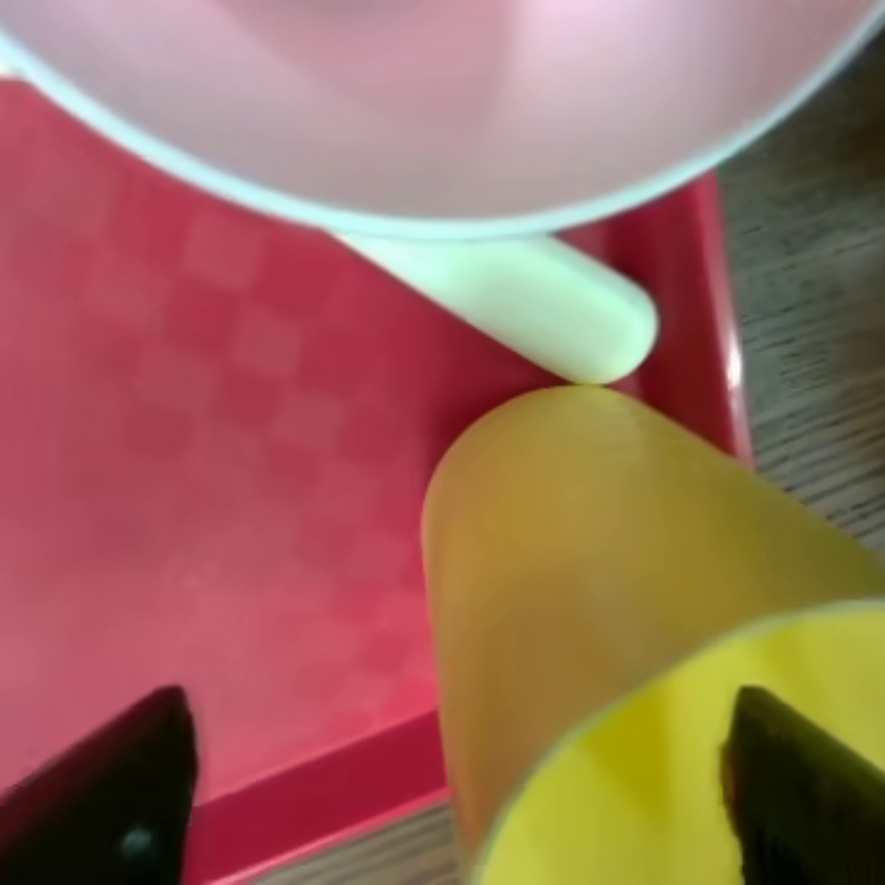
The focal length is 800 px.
In which direction and by how much should the end effector translate sideways to align with the yellow cup? A rough figure will do. Reply in plain English.
Answer:
The side-to-side move that centers the gripper on the yellow cup is 2 centimetres right.
I want to know how far the yellow cup is from the camera. A rough figure will do. Reply in plain English.
Answer:
Relative to the camera, the yellow cup sits at a depth of 9 centimetres.
